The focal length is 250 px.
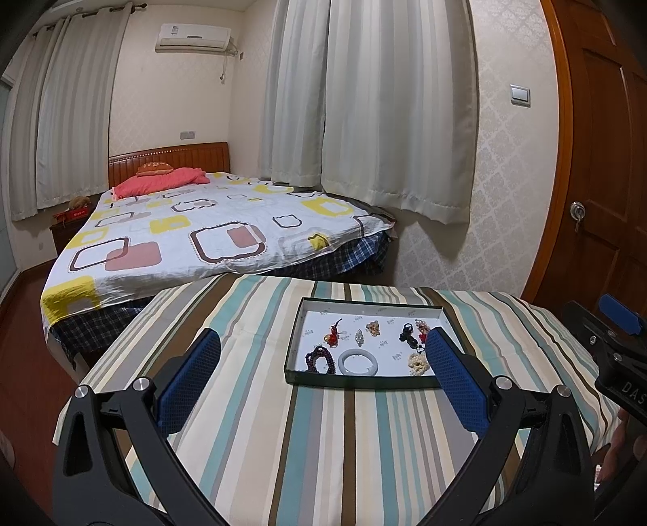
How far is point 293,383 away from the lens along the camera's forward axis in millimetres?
368

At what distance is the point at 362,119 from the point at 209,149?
2041 millimetres

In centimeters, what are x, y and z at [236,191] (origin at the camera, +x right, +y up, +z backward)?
(-59.0, 47.2, -157.9)

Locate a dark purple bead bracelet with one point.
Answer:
(320, 358)

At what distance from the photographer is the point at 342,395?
1.157 feet

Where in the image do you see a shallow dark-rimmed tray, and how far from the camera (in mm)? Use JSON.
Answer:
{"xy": [307, 306], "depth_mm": 549}

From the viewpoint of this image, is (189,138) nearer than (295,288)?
No

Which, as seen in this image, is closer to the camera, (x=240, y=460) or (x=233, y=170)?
(x=240, y=460)

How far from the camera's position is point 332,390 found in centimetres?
36.2

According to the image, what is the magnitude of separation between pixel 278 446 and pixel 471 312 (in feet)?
1.778

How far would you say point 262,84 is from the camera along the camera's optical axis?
1.841m

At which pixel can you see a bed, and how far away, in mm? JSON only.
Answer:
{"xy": [194, 239], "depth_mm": 783}

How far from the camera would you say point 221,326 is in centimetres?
47.4

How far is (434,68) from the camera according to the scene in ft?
2.351

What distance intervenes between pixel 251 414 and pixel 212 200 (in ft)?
4.168

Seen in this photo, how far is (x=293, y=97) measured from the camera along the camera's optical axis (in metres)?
1.365

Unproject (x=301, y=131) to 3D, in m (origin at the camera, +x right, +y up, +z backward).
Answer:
(-0.134, 0.786, -1.364)

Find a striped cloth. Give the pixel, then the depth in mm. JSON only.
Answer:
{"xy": [307, 453], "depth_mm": 256}

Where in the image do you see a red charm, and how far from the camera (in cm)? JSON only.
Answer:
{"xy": [333, 336], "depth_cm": 47.0}

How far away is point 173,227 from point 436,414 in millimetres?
1014

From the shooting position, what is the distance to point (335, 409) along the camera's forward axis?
329 millimetres

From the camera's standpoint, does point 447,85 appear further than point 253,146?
No

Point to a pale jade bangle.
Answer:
[358,362]
